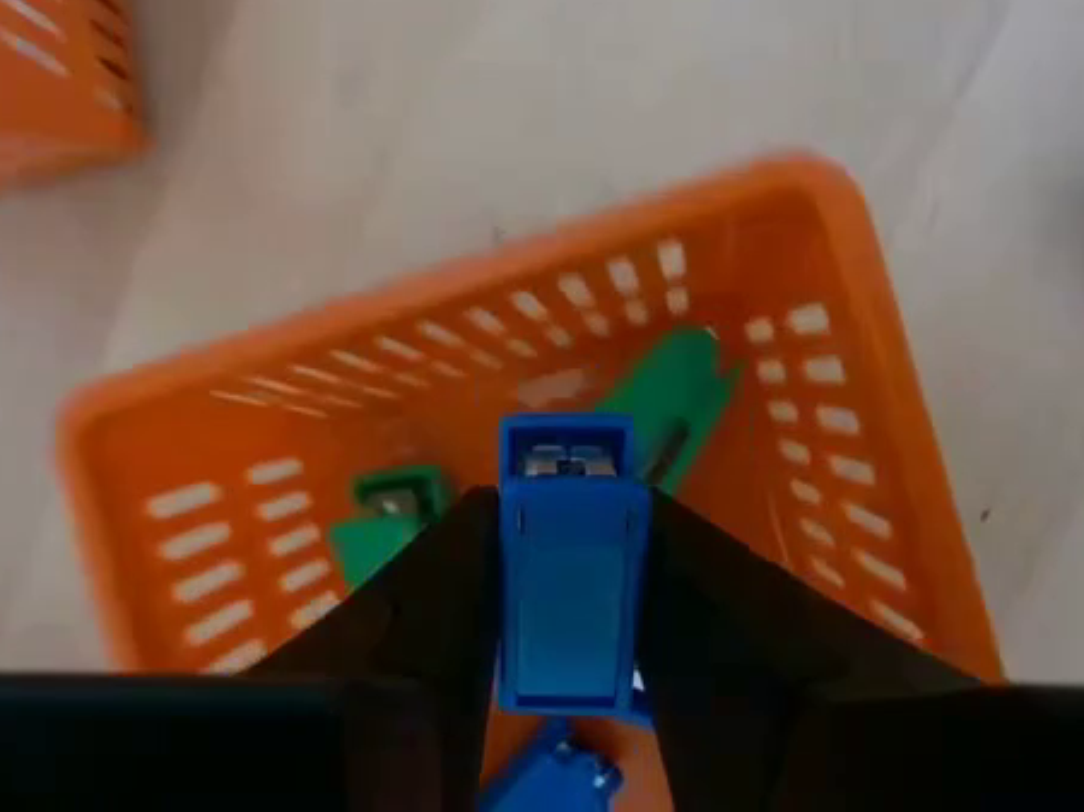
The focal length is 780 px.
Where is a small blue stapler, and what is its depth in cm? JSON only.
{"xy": [569, 557], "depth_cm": 8.7}
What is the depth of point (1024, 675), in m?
0.140
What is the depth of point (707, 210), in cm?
9.9
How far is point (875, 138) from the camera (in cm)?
13.9
